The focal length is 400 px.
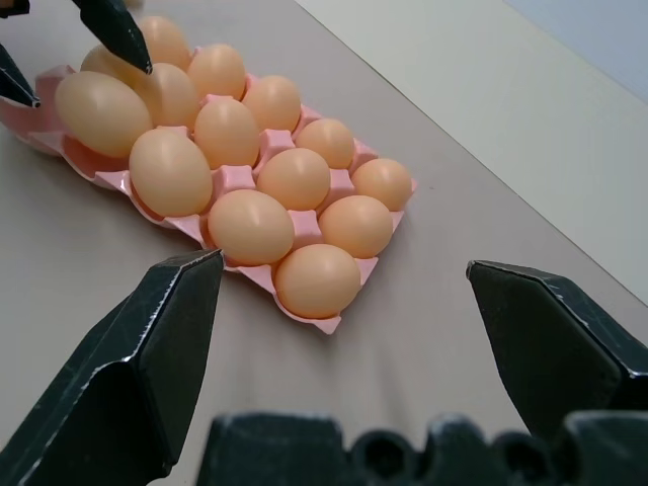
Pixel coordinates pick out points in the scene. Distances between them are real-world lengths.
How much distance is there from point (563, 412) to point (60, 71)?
11.21 inches

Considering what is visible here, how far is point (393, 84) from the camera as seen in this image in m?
0.402

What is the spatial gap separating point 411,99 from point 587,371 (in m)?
0.371

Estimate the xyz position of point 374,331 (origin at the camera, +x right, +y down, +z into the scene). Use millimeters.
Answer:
(31, 50, 224)

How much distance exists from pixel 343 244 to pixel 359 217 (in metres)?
0.019

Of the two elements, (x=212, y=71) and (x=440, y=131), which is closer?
(x=212, y=71)

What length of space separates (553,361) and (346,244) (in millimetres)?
162

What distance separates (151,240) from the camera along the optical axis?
222 mm

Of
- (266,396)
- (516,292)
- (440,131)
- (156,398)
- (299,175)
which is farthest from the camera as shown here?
(440,131)

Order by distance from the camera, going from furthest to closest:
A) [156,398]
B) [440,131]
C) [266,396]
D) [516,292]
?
[440,131] > [266,396] > [516,292] > [156,398]

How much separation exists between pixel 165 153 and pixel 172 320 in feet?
0.500

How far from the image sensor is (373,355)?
214 mm

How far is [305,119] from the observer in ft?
0.917

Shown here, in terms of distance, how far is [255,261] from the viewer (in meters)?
0.203

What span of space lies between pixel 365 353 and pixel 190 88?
19.0 centimetres

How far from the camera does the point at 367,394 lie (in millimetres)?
200

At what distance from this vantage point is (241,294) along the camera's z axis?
8.59 inches

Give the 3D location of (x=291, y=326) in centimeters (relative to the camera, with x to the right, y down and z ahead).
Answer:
(-1.5, 4.5, 21.2)

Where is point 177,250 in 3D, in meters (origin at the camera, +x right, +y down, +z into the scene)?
(-0.079, 0.005, 0.223)

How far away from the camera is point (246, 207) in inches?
8.00

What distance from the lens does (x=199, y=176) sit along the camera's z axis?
20.4 centimetres

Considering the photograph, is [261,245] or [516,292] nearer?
[516,292]

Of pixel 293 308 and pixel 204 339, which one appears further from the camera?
pixel 293 308
